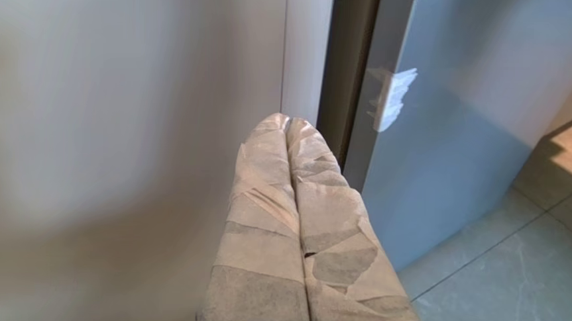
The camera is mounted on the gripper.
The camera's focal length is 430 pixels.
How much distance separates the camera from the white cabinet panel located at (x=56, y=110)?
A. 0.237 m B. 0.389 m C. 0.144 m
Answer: B.
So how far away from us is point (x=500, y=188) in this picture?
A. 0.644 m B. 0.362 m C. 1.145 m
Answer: C.
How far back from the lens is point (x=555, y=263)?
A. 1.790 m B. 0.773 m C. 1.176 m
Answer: C.
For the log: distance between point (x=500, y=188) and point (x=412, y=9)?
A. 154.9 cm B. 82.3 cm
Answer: B.
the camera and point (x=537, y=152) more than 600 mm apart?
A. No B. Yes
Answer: B.
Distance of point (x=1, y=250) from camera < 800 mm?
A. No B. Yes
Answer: B.
